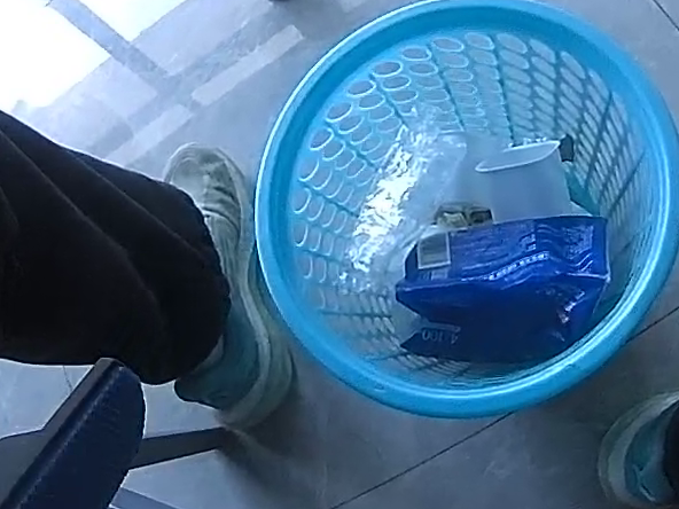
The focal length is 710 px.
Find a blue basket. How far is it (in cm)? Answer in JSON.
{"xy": [510, 69], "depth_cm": 49.4}
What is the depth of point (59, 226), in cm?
41.5
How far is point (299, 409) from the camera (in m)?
0.70
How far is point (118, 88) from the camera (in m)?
0.88
